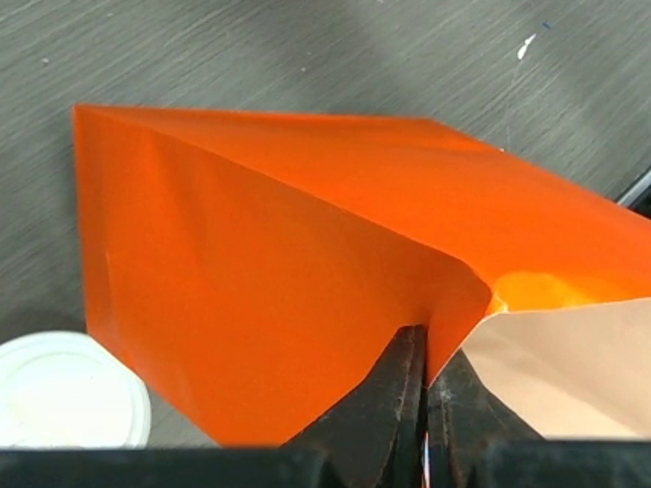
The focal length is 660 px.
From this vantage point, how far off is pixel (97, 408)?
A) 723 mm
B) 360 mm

B

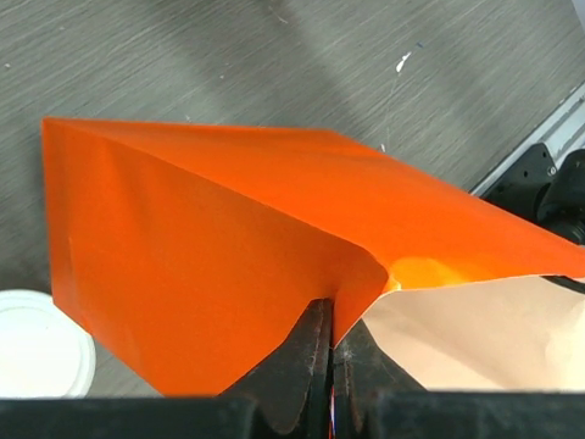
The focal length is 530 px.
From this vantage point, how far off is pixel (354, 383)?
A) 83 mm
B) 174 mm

A

